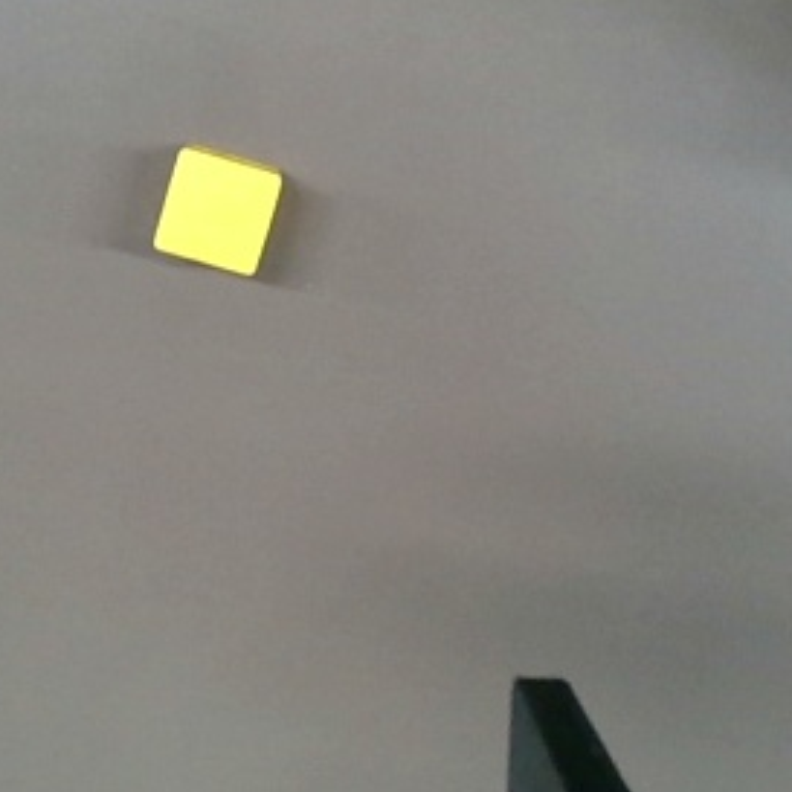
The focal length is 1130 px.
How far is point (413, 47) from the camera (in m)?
0.549
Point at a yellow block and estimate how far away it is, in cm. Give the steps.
Pixel: (221, 198)
Edge pixels: (166, 195), (272, 225)
Apparent size = √((272 − 166)² + (225 − 195)²) = 110 px
True size ≈ 5.1 cm
Distance = focal length × true size ÷ apparent size = 1130 × 5.1 ÷ 110 = 52.4 cm
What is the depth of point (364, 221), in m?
0.565
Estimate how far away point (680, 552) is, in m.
0.591
